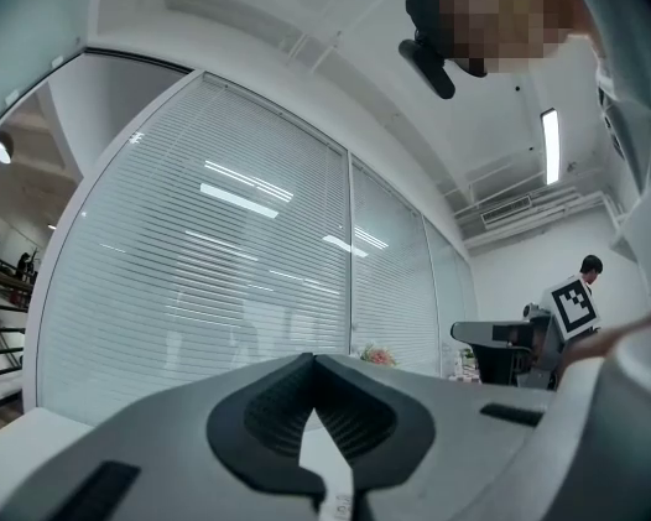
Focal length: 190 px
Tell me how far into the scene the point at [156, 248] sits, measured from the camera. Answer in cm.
approximately 43.9 cm
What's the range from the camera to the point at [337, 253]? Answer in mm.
approximately 916 mm
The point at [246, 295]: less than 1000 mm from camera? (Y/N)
Y
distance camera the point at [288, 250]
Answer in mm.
approximately 748 mm
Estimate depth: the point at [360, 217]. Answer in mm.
approximately 1126 mm
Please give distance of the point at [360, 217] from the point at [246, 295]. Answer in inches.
approximately 32.1 in
